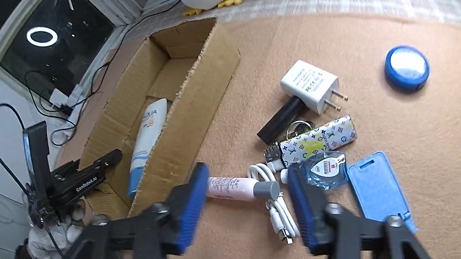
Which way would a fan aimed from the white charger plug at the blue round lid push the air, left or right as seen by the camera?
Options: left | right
right

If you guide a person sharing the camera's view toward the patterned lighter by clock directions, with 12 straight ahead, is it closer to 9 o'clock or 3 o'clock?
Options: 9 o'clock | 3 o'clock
3 o'clock

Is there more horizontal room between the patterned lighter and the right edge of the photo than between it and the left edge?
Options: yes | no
no

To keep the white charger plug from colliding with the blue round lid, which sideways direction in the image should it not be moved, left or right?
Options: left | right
right

